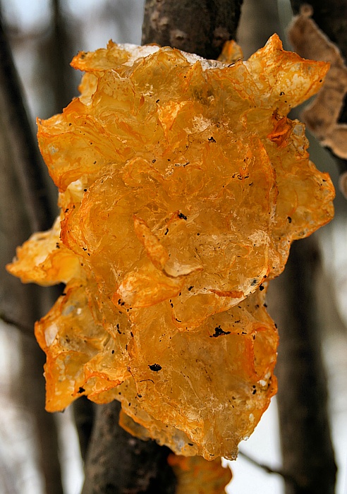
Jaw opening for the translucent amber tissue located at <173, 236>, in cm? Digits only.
5.3
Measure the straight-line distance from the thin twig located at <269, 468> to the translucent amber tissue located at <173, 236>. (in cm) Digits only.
8.2
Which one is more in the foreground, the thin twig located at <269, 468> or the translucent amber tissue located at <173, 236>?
translucent amber tissue
